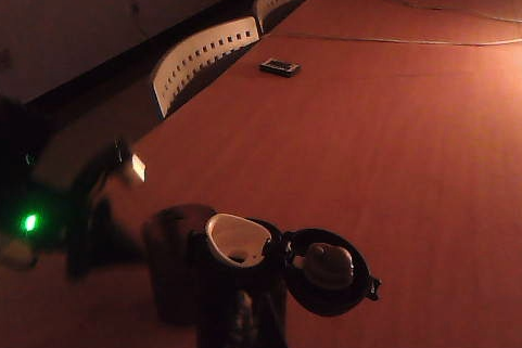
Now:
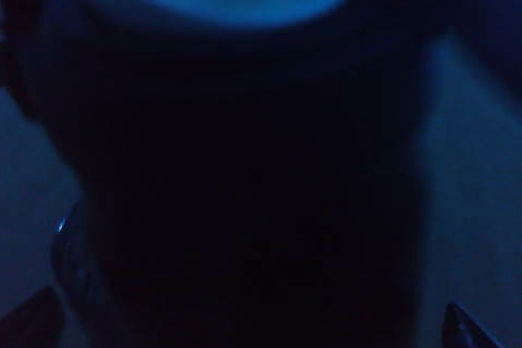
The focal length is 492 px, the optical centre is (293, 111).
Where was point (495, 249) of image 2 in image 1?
[370, 330]
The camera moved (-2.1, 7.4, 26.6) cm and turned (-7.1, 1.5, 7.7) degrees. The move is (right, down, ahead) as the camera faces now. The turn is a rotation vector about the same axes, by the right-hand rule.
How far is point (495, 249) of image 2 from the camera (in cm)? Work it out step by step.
In image 1: (370, 330)
Lens distortion: small
With the camera's turn undone = (370, 330) rotated by (7.1, -1.5, -7.7) degrees = (377, 249)
Parallax in x = 377 - 495 = -118 px
Pixels from centre = 377 - 293 = 84 px
Depth = (focal length × move right - pixels from centre × move ahead) / parallax = (492 × (-2.1) - 84 × 26.6) / (-118) = (-1033.2 - 2234.4) / (-118) = -3267.6 / (-118) = 27.7 cm
